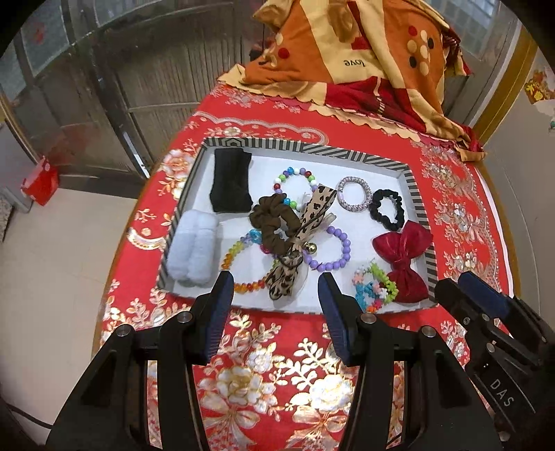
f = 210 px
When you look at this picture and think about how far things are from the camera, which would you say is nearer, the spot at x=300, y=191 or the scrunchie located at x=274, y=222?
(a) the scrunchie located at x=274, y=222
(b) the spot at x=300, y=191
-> a
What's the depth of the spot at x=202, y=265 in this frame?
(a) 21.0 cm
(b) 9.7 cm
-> a
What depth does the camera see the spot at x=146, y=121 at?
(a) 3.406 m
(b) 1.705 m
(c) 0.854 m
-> c
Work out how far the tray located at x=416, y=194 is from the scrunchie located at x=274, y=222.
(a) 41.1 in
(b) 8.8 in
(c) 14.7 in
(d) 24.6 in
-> b
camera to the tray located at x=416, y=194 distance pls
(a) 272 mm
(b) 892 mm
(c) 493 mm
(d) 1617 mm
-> a
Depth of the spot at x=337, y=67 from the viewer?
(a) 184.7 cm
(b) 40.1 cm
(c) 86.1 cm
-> b
